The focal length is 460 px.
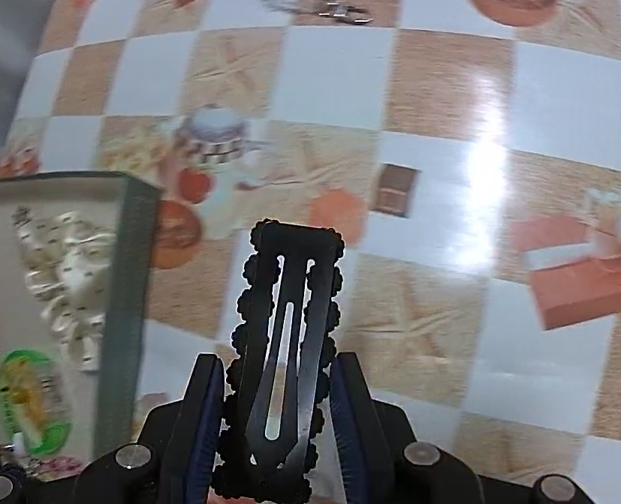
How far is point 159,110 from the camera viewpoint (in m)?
0.281

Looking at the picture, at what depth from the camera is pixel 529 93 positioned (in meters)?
0.208

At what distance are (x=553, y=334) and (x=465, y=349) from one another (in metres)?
0.043

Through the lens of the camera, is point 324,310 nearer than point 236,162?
Yes

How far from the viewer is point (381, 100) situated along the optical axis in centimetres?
23.3

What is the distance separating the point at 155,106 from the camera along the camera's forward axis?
0.925ft

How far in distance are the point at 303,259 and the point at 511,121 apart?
0.493 feet

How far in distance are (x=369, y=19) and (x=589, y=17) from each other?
0.130 metres

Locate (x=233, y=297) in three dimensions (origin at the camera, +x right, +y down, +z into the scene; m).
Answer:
(-0.041, 0.024, 0.245)

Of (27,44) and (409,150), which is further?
(27,44)

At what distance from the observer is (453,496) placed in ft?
0.224

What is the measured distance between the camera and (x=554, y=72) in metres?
0.204

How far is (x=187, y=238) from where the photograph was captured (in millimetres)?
260

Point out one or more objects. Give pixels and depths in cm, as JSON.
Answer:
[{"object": "black hair clip", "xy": [287, 342], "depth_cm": 12.0}]

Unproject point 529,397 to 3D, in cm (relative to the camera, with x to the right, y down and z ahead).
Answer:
(10.3, 6.7, 19.0)

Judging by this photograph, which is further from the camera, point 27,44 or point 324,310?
point 27,44

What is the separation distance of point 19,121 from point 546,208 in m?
0.404

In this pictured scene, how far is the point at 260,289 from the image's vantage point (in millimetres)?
122
